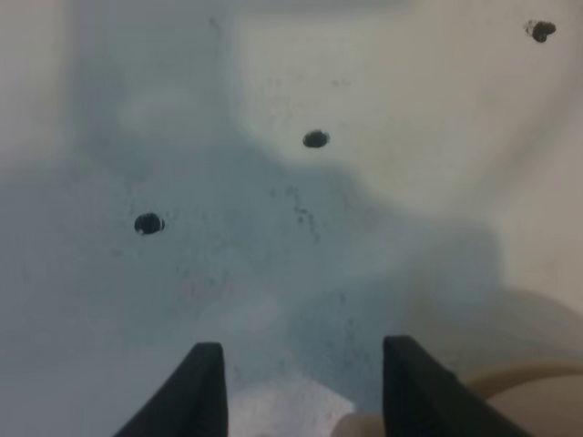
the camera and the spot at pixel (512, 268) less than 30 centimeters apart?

Yes.

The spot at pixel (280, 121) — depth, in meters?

0.175 meters, roughly.

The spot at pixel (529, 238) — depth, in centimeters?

Its depth is about 17.4 centimeters.

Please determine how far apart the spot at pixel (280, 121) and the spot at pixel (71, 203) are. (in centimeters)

Roughly 7.0 centimeters.

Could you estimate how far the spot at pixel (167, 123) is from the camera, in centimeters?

That's 17.5 centimeters.

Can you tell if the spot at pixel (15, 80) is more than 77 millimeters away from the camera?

Yes.

